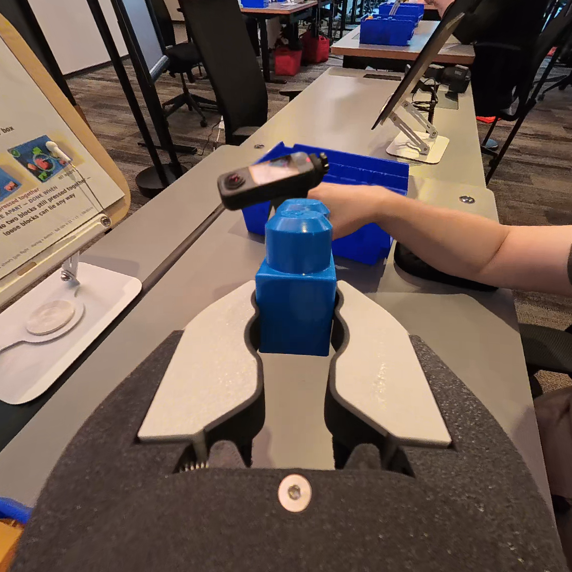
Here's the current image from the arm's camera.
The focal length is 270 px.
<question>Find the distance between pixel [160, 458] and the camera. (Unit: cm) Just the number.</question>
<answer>5.7</answer>
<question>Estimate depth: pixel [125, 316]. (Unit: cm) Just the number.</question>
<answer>44.0</answer>
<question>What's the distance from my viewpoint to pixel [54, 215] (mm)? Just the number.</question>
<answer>331</answer>
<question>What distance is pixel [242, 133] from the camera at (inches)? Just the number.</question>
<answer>46.6</answer>
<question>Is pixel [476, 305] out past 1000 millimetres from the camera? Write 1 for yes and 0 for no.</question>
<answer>0</answer>
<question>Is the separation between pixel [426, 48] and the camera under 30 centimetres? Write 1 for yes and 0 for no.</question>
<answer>0</answer>
